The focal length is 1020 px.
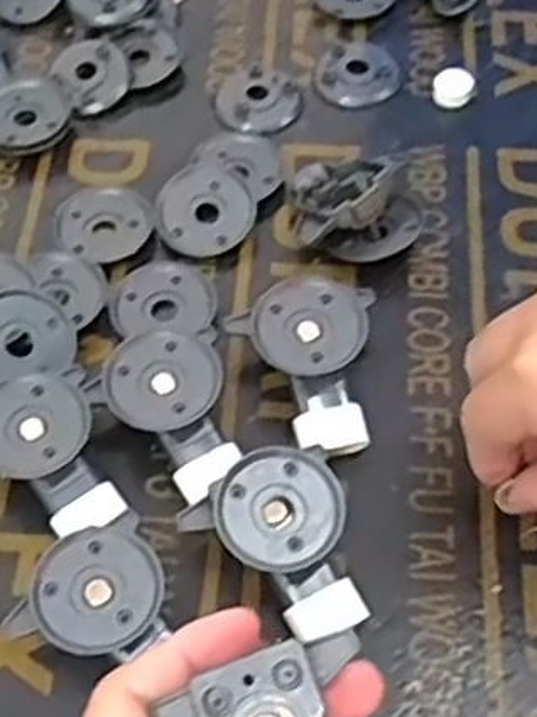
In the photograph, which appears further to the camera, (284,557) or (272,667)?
(284,557)

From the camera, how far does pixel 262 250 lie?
0.45 meters

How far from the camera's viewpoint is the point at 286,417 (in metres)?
0.40

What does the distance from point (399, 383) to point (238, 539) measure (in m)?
0.10

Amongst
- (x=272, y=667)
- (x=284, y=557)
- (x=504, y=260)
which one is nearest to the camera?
(x=272, y=667)

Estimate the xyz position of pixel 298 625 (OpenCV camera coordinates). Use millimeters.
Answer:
(10, 90, 339)

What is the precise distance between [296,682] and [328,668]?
0.037 ft

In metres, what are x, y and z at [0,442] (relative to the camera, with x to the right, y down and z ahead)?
(-0.097, 0.031, 0.364)

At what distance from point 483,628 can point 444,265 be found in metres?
0.16

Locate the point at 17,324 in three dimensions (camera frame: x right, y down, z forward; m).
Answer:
(-0.100, -0.013, 0.404)

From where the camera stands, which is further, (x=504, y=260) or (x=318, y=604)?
(x=504, y=260)

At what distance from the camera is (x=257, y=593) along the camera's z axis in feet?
1.17

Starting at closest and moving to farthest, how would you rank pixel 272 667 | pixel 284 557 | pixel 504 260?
pixel 272 667, pixel 284 557, pixel 504 260

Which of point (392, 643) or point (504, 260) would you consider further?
point (504, 260)

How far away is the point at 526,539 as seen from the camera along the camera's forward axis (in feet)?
1.20

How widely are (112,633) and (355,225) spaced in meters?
0.20

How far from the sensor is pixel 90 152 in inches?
18.93

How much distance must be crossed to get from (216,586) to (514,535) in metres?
0.11

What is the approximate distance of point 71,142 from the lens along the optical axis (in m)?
0.49

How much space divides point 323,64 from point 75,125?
124mm

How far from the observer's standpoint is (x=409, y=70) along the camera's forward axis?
1.649ft

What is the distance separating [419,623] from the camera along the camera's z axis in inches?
13.81

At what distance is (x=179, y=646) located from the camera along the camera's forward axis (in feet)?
0.93
